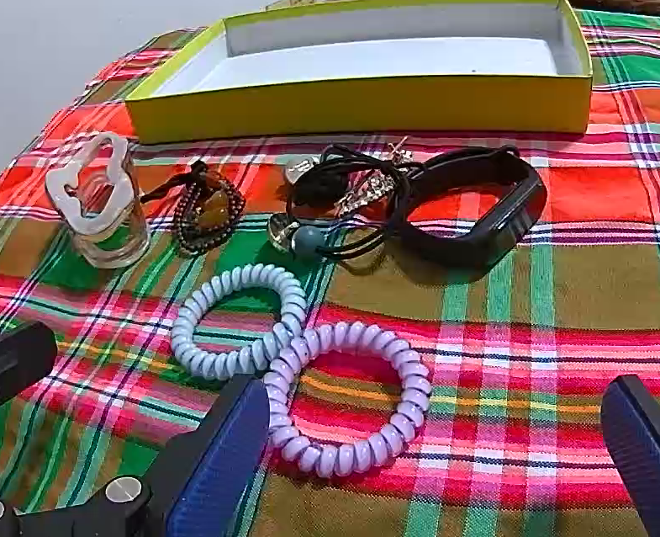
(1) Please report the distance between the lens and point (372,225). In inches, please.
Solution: around 8.3 in
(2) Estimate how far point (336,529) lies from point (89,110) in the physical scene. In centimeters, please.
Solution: around 39.3 cm
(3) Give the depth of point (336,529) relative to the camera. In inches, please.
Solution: around 5.1 in
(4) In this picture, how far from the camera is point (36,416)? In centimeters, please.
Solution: around 17.9 cm
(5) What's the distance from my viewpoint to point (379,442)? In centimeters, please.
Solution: around 14.2 cm
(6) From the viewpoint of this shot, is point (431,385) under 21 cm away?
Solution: yep
